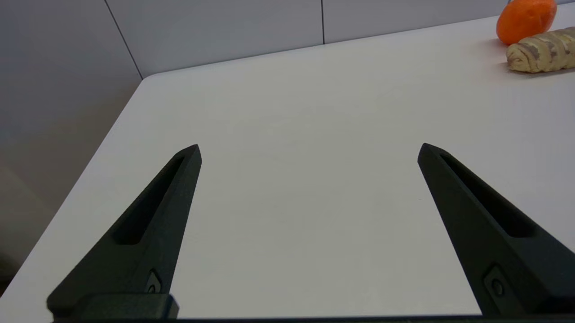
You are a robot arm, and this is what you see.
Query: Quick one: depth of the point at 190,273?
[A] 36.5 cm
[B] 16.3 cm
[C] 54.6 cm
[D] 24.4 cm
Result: D
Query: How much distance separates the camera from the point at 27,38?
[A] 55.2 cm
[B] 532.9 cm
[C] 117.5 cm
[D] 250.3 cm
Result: A
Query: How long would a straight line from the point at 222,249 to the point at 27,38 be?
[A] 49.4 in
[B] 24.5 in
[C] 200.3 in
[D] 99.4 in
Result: B
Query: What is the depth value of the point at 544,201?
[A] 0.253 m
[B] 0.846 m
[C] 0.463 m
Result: A
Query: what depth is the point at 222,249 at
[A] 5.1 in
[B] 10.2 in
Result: B
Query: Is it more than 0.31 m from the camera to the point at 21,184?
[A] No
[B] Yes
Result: B
